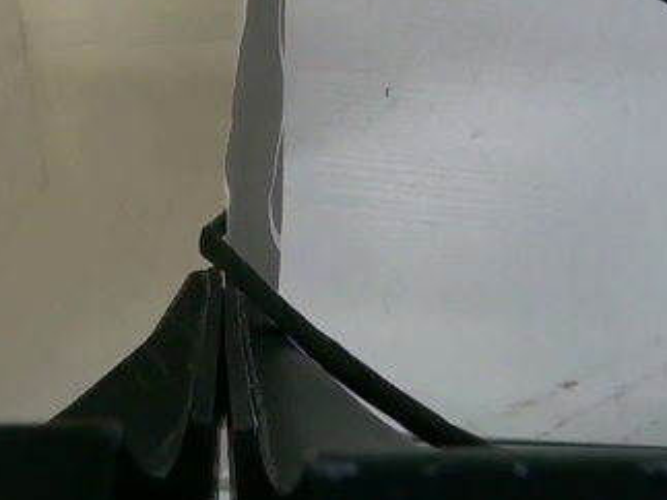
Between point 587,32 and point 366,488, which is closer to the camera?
point 366,488

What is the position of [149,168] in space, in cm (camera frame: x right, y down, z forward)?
(-7.8, -3.5, 33.9)

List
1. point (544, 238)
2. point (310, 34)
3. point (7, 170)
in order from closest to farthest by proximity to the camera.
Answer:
point (7, 170) → point (310, 34) → point (544, 238)

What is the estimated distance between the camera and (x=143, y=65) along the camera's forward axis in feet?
1.078

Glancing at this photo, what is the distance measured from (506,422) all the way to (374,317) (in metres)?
0.088

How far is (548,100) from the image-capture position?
0.355 metres

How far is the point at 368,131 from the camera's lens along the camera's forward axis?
350mm

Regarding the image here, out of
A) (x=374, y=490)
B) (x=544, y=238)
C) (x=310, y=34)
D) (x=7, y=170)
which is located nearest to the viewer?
(x=374, y=490)

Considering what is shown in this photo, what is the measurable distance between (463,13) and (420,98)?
0.039m

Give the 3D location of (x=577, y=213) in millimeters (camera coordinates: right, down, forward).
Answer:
(107, -17, 375)

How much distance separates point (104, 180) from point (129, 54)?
0.054 m

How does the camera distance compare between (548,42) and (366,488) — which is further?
(548,42)

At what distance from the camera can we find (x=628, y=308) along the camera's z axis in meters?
0.396

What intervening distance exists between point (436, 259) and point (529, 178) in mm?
54

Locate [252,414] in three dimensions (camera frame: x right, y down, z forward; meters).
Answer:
(-0.008, 0.017, 0.085)

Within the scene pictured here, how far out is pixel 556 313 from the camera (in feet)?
1.287

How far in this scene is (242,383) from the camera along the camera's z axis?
0.312ft

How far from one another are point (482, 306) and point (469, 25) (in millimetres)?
128

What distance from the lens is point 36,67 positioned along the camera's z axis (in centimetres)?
32.2

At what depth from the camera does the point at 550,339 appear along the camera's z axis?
1.303ft

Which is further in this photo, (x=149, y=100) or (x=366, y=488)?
(x=149, y=100)

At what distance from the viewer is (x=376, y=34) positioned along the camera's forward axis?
336mm

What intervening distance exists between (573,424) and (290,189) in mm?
184
